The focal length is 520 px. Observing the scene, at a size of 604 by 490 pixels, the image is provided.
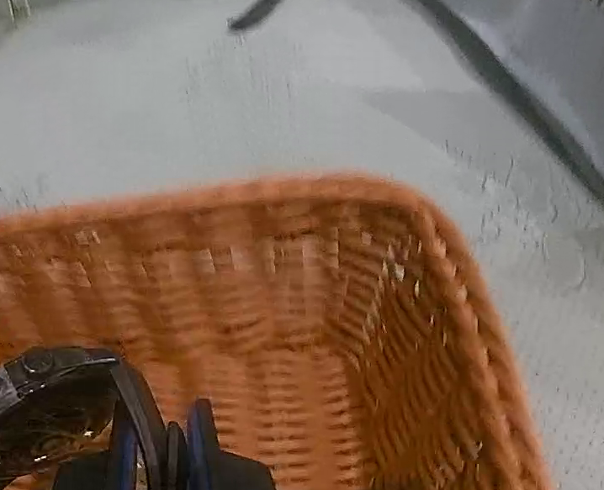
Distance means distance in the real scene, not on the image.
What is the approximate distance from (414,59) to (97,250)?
0.392m

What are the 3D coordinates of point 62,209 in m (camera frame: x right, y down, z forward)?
(-0.086, -0.014, 0.175)

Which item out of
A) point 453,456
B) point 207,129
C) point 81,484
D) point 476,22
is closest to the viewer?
point 81,484

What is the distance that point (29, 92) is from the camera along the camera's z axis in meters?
0.444

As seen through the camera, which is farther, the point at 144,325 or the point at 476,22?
the point at 476,22

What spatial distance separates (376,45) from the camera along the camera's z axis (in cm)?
49.2

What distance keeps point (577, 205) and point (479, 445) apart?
0.809 ft

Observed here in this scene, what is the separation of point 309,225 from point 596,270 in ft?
0.611

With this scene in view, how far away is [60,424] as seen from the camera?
0.102 meters

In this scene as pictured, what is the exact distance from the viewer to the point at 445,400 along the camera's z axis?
137mm

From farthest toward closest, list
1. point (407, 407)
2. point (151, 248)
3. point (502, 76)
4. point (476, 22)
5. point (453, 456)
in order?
point (476, 22), point (502, 76), point (151, 248), point (407, 407), point (453, 456)

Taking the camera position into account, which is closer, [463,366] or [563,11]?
[463,366]

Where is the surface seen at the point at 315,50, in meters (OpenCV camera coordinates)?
(0.021, -0.184, 0.472)

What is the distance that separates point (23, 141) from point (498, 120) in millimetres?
374

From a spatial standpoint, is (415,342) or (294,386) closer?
(415,342)

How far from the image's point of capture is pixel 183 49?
48.7cm

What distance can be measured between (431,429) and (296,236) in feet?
0.263

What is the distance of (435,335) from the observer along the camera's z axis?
0.150 metres

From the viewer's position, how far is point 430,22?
1.909ft

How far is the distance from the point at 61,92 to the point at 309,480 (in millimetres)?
417

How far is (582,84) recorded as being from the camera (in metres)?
0.337

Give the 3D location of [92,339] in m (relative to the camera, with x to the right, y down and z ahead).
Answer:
(-0.081, 0.037, 0.188)

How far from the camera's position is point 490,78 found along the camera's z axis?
45.4 centimetres
